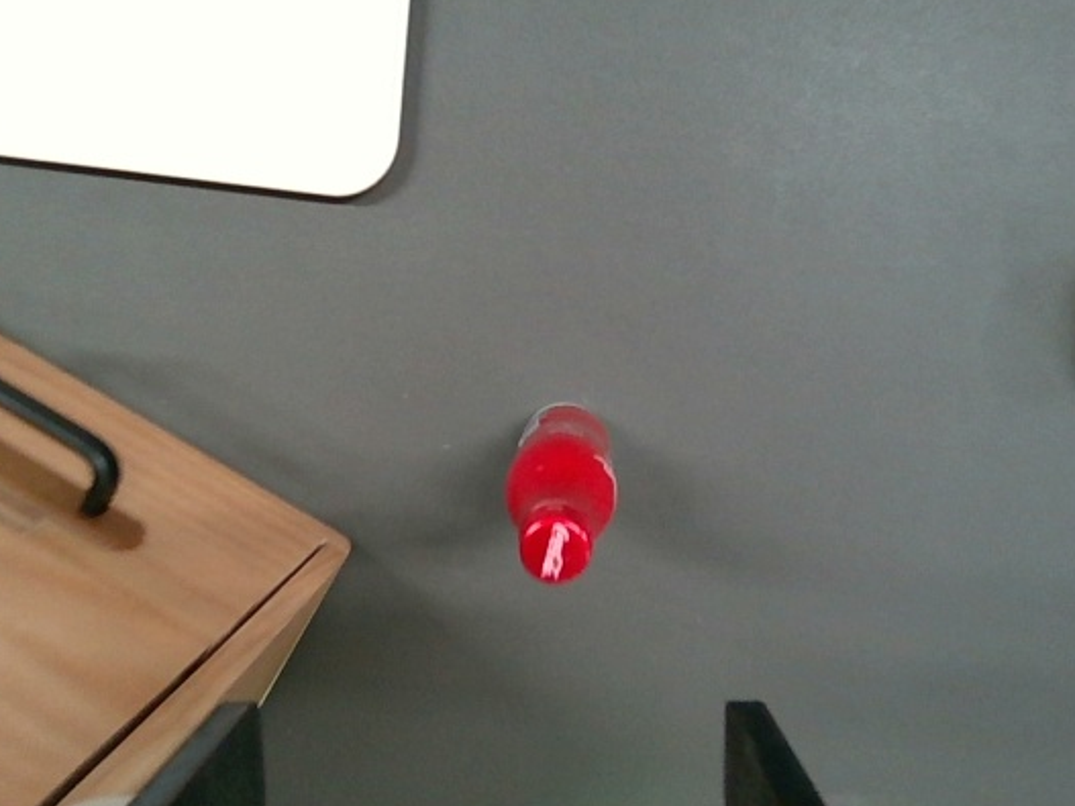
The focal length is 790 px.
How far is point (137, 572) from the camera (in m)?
0.34
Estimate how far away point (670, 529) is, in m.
0.48
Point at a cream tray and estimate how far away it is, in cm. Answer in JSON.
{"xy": [137, 60], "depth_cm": 43.3}
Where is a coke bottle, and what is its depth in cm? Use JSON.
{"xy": [561, 492], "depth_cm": 33.0}
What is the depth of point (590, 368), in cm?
46.2
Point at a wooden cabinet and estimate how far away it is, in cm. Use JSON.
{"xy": [35, 633], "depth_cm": 27.3}
